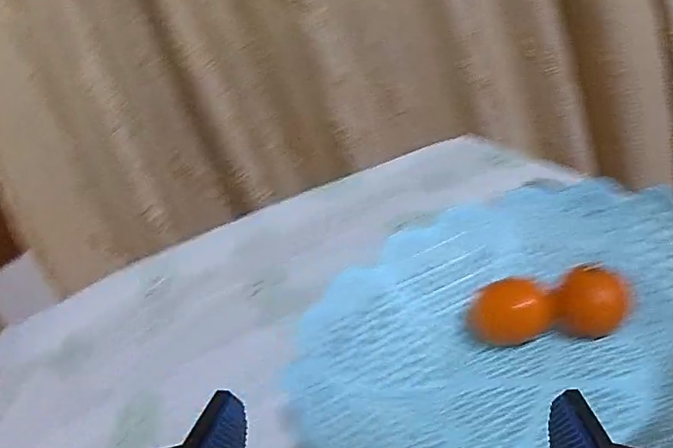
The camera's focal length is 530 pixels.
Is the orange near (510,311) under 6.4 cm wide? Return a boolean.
true
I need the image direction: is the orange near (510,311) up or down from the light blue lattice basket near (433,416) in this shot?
up
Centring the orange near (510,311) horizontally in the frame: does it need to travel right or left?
left
